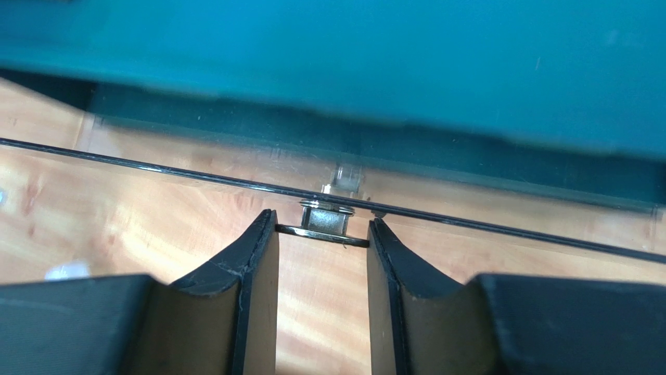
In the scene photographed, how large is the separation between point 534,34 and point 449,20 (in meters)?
0.027

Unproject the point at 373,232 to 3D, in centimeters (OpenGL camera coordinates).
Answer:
(1.7, -1.7, -12.4)

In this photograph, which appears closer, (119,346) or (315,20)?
(119,346)

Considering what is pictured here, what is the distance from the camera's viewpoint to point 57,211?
295 millimetres

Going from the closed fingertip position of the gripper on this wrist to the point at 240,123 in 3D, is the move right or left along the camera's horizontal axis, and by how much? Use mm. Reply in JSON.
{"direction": "left", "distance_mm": 49}

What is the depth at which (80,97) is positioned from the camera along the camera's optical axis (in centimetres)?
18.9

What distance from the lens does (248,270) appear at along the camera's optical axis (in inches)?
2.99

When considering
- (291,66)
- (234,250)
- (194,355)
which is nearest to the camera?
(194,355)

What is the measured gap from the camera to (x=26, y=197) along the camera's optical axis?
301 mm

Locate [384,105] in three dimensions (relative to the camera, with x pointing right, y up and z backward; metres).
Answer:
(0.018, 0.026, -0.109)

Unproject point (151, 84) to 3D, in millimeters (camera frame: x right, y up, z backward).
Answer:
(-65, 38, -122)

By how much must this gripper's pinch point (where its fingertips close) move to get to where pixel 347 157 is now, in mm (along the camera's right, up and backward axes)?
(11, 33, -37)

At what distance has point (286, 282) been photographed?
0.256 feet

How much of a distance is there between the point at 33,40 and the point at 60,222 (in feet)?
0.733

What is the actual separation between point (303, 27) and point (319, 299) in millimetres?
91

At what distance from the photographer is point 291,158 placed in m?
0.272

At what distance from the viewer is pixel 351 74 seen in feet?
0.369

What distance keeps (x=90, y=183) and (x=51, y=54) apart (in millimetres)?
204

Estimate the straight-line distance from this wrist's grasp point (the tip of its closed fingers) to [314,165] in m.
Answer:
0.125

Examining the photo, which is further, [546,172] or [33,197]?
[33,197]

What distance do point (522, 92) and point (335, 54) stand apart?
0.061 meters

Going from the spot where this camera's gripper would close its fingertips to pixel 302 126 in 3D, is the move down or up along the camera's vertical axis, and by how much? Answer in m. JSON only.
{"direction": "up", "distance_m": 0.050}

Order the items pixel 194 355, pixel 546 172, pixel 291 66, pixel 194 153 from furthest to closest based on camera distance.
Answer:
pixel 194 153 → pixel 546 172 → pixel 291 66 → pixel 194 355

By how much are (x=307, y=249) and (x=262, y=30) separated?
0.256 ft

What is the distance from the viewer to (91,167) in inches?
11.69

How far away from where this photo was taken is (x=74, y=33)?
127 millimetres

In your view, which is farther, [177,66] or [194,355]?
[177,66]
